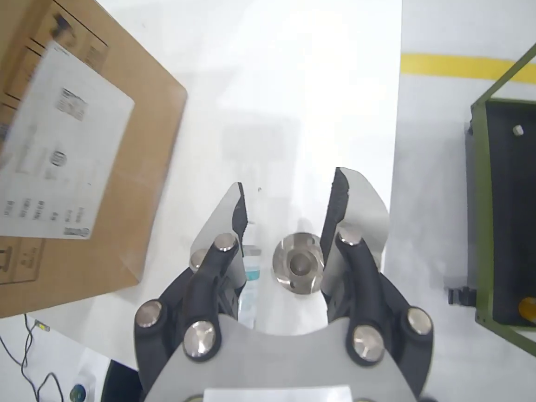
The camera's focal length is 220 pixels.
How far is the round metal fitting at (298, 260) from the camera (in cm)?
19.8
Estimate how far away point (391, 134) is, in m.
0.217
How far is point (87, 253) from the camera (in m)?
0.182
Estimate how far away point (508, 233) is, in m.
0.594
